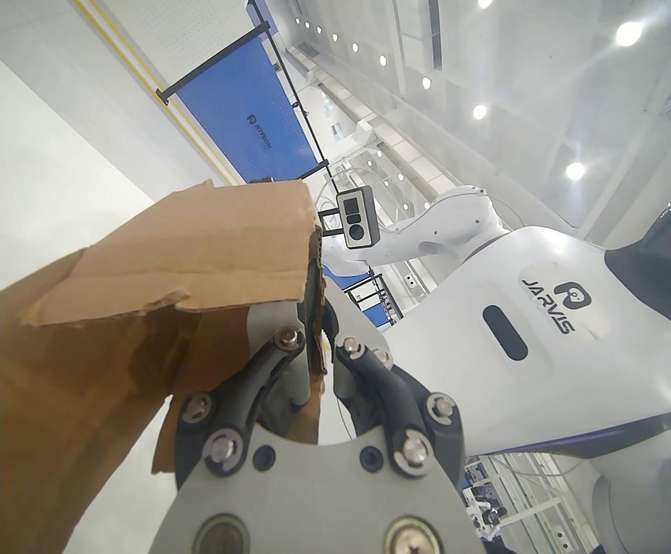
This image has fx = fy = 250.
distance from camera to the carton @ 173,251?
0.1 m
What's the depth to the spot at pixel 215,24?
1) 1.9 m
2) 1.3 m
1)
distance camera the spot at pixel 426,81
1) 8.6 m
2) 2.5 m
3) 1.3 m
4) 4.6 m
4)
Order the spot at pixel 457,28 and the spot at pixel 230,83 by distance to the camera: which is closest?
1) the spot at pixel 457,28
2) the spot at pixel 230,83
2)
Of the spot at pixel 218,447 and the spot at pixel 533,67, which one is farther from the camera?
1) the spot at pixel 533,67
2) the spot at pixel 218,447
1)
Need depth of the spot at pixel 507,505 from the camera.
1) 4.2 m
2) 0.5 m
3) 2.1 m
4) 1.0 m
1)
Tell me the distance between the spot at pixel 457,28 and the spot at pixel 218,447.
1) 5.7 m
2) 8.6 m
1)
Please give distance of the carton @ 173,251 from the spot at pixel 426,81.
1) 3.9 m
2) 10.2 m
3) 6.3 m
3)
